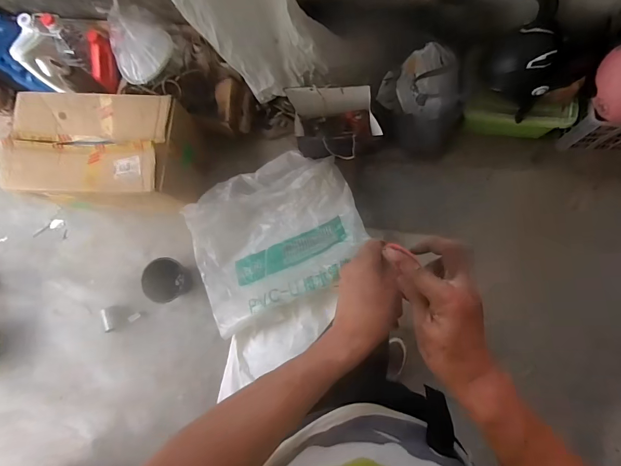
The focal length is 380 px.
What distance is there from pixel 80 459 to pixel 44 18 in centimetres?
160.7

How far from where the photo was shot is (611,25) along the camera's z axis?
3.667ft

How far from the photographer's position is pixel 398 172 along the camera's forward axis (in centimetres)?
140.4

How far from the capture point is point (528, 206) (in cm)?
142.3

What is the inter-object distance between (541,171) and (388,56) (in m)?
0.73

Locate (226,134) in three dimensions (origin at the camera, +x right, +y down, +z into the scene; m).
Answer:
(-0.318, -0.379, 1.499)

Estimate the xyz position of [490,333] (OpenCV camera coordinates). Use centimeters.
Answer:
(76.9, 42.5, 153.5)

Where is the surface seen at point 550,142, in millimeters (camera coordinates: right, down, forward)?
(908, -341, 1345)

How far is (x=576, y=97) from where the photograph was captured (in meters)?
1.19

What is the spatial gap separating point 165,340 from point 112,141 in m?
0.75

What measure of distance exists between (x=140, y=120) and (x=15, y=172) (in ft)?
1.47

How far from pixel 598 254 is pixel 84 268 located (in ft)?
6.58

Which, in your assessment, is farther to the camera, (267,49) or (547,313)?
(547,313)

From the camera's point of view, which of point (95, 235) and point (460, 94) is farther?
point (95, 235)

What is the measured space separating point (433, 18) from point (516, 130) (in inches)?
19.70

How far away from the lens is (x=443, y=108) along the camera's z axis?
4.142 feet

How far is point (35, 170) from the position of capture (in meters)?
1.44

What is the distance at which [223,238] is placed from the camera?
1478 mm

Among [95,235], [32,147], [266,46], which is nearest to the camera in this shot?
[266,46]

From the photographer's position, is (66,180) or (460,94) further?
(66,180)

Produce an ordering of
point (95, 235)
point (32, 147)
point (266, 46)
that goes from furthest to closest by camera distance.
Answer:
point (95, 235), point (32, 147), point (266, 46)

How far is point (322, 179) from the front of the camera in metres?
1.42

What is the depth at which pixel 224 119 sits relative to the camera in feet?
4.83
